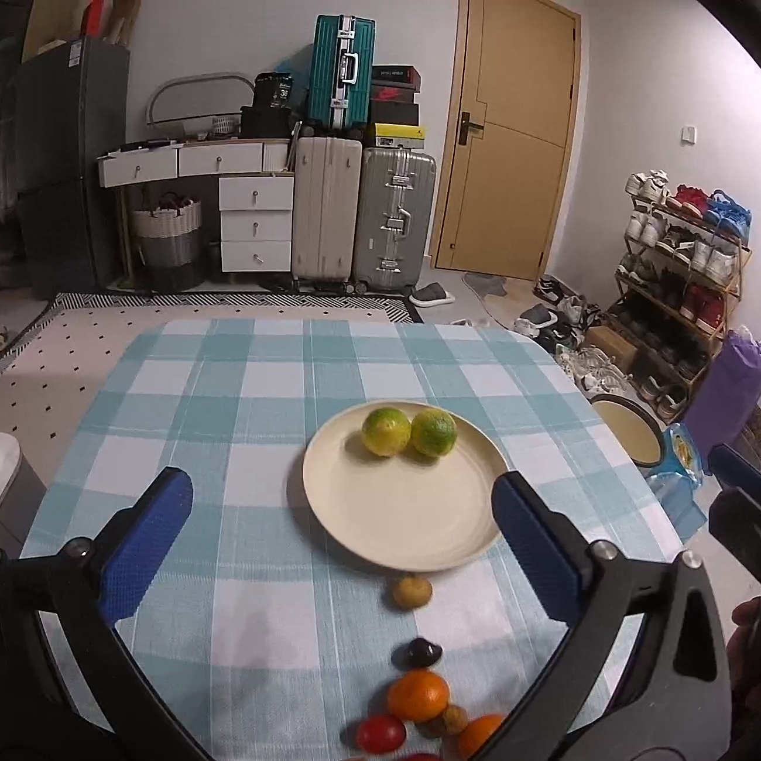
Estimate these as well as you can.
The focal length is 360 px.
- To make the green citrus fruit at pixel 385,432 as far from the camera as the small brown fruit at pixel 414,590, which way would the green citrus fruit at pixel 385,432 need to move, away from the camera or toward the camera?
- toward the camera
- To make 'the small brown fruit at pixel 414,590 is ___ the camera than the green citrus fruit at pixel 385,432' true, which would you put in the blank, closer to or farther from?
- closer to
